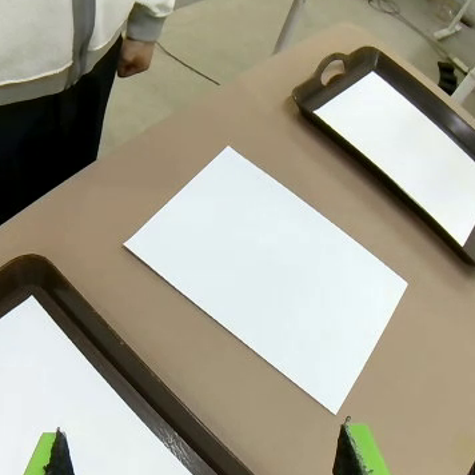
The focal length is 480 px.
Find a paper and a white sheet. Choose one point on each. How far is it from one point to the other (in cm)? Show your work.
Paper: pixel (270, 270), depth ≈ 55.3 cm
White sheet: pixel (380, 123), depth ≈ 70.3 cm
Difference across the image ≈ 32.6 cm
Depth difference = 70.3 − 55.3 = 15.0 cm
Straight-line distance = √(difference across the image² + depth difference²) = √(32.6² + 15.0²) = 35.9 cm
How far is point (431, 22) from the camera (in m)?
2.691
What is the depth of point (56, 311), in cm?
47.7
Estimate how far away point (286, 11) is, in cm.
230.9
